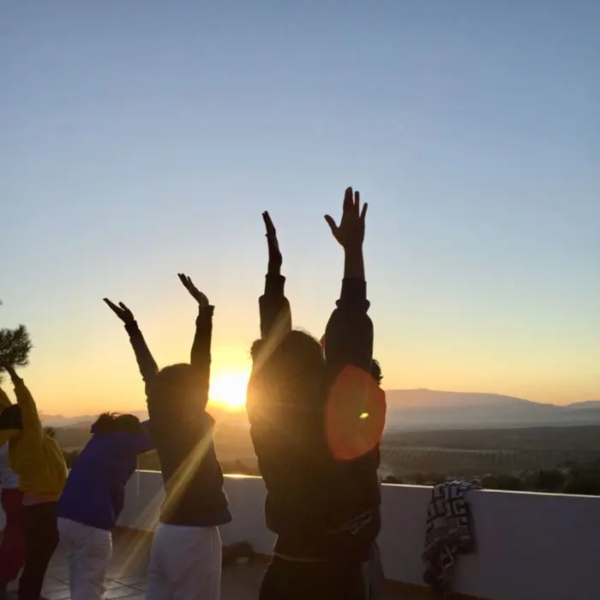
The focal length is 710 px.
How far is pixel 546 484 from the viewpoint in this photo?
1163 centimetres

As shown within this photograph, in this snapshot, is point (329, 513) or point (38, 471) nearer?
point (329, 513)

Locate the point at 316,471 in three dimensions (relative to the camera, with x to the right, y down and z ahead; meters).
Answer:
(0.05, 0.50, 2.05)

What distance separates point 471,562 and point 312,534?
4552 millimetres

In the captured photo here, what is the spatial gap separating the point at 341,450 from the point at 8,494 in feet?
17.7

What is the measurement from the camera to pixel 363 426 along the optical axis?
6.68ft

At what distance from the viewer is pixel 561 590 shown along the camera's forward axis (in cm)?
549

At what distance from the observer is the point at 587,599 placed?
17.5 ft

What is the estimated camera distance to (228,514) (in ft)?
11.8

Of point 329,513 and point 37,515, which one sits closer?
point 329,513

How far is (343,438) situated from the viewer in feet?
6.55

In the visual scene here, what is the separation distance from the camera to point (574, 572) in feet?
17.8

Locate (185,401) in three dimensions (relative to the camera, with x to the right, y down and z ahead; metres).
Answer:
(-0.57, 0.51, 3.54)

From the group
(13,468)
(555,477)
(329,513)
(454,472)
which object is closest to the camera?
(329,513)

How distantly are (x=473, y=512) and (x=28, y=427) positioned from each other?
148 inches

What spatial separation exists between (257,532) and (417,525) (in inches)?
95.4

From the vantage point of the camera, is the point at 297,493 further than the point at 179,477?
No

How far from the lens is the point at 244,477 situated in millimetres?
8805

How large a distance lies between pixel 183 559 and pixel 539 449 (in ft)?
179

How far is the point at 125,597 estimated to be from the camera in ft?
21.4

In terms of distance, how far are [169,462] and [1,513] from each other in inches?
293

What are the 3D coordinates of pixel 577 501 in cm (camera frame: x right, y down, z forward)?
(216, 156, 550)

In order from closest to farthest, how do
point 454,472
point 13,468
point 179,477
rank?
point 179,477, point 13,468, point 454,472
